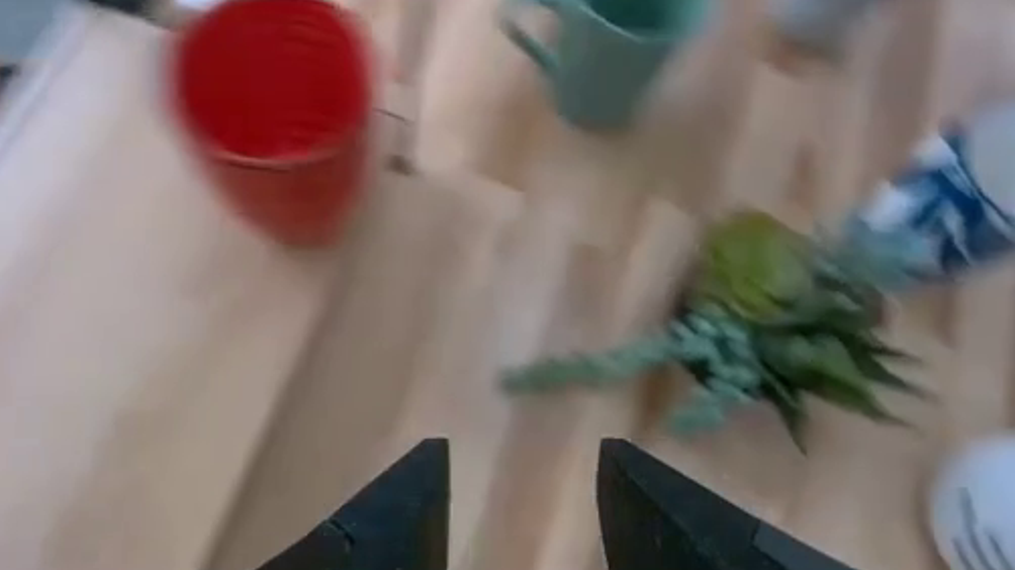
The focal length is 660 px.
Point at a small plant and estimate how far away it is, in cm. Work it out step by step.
Pixel: (767, 332)
Edge pixels: (708, 427), (735, 214)
Size in pixels = sqrt((735 - 708)**2 + (427 - 214)**2) = 215 px
True size ~ 11.6 cm
Distance from the camera = focal length * true size / size in pixels = 660 * 11.6 / 215 = 35.6 cm
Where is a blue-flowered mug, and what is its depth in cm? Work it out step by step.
Pixel: (1001, 188)
Edge pixels: (952, 123), (993, 258)
Size in pixels = sqrt((993 - 952)**2 + (258 - 123)**2) = 141 px
True size ~ 8.0 cm
Distance from the camera = focal length * true size / size in pixels = 660 * 8.0 / 141 = 37.4 cm
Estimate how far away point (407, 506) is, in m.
0.078
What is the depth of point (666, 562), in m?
0.079
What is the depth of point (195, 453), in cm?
32.0
